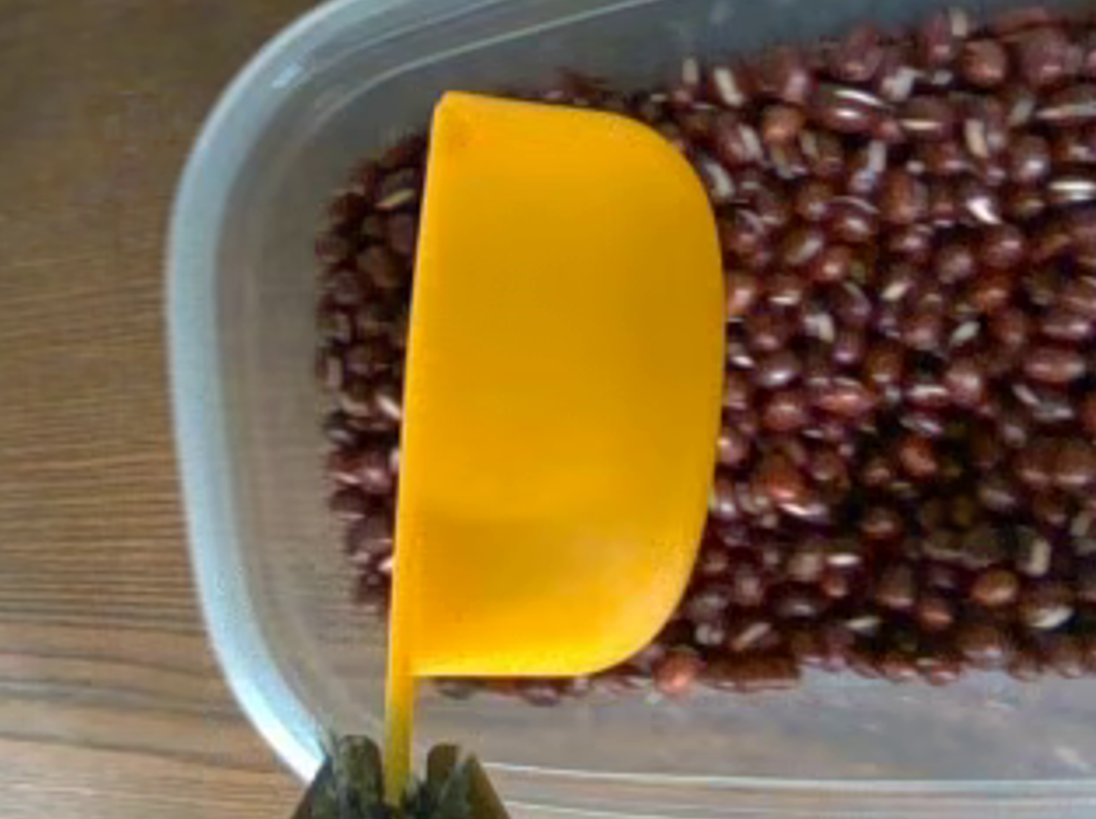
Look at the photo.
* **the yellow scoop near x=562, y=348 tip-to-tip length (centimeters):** 6
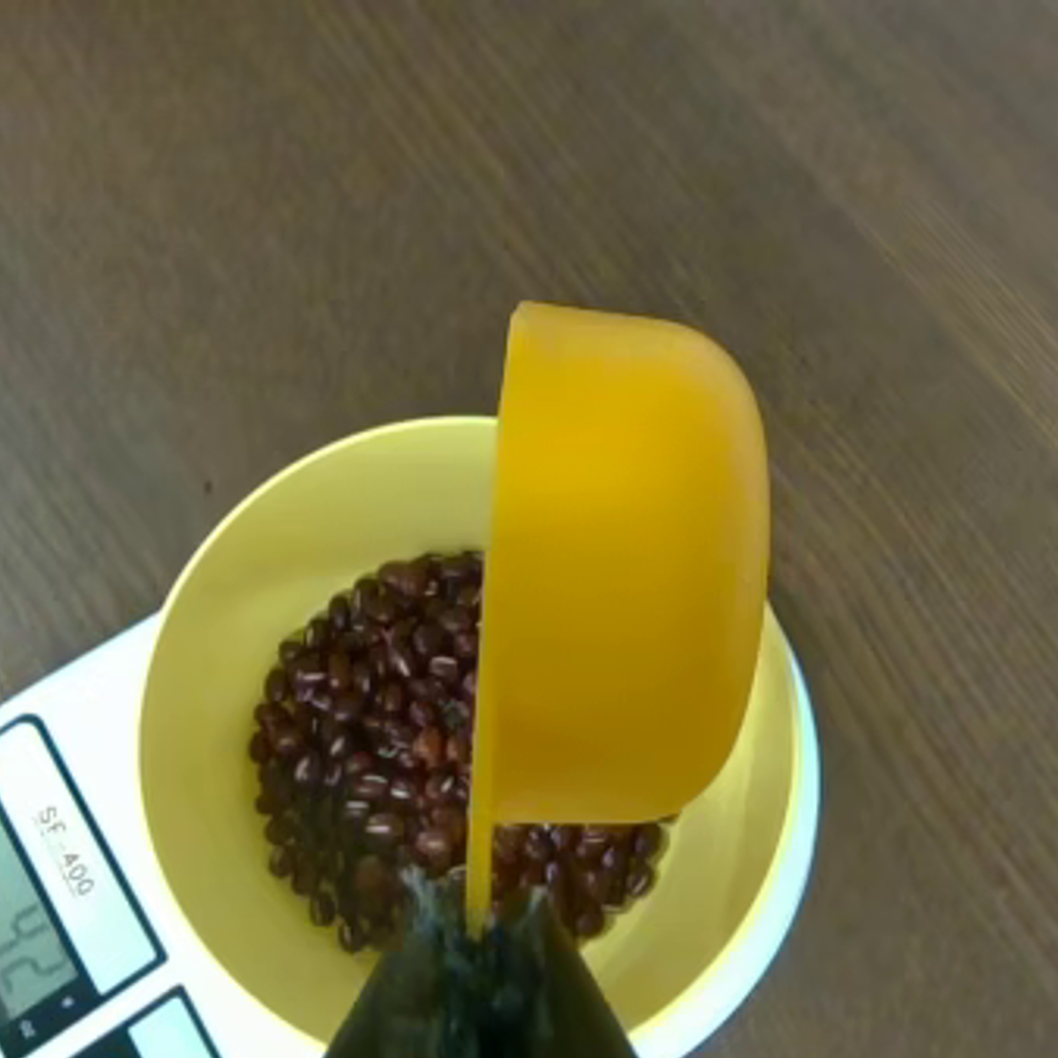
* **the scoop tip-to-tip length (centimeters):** 6
